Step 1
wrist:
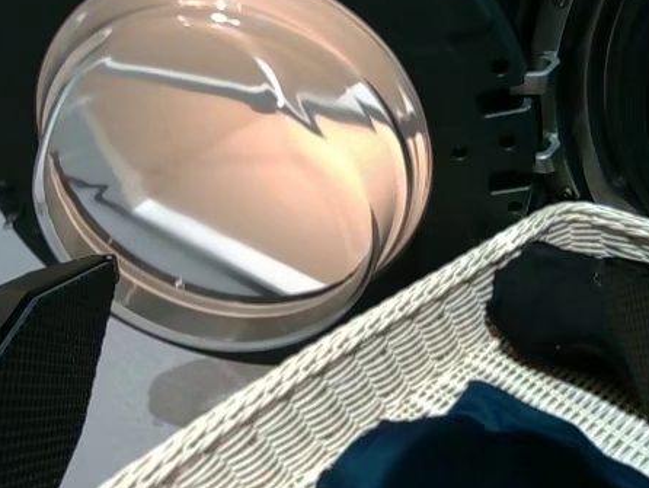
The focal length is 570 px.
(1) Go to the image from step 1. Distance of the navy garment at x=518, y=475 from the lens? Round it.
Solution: It's 0.27 m away.
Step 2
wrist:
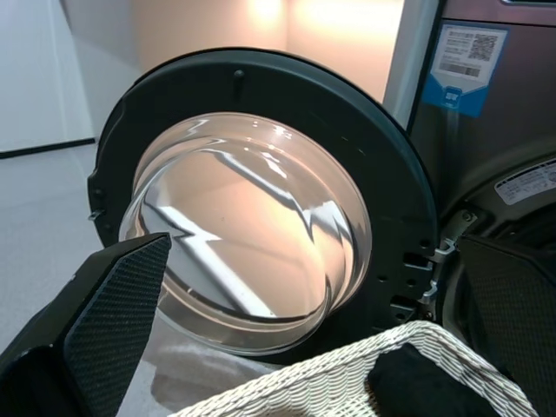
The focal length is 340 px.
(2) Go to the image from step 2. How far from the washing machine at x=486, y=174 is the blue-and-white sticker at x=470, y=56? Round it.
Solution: 0.11 m
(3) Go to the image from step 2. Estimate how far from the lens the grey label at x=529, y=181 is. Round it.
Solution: 0.30 m from the camera.
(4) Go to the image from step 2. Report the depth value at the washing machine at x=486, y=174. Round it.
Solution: Roughly 0.32 m.
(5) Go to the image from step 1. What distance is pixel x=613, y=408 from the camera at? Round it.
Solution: 0.34 m from the camera.
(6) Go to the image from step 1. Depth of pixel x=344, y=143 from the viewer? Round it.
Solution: Roughly 0.36 m from the viewpoint.
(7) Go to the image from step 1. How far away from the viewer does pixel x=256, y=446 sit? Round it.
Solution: 0.31 m or so.
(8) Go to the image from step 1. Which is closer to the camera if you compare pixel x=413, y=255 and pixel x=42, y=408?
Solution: I'd say pixel x=42, y=408.
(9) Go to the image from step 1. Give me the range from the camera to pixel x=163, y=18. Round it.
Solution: That's 0.32 m.
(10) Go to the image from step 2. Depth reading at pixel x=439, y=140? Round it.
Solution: Estimated at 0.34 m.
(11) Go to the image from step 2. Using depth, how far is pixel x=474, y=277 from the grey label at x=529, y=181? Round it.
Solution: Roughly 0.27 m in a straight line.
